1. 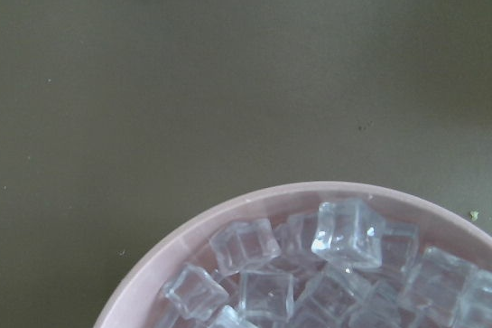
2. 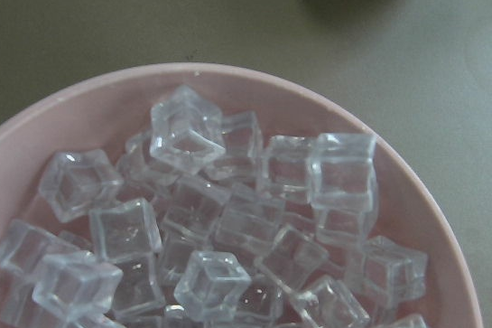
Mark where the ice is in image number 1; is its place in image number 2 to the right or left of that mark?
left

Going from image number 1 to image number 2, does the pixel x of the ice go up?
no

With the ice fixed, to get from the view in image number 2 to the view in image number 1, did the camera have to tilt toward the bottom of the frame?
no

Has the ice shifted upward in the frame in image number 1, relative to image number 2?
no

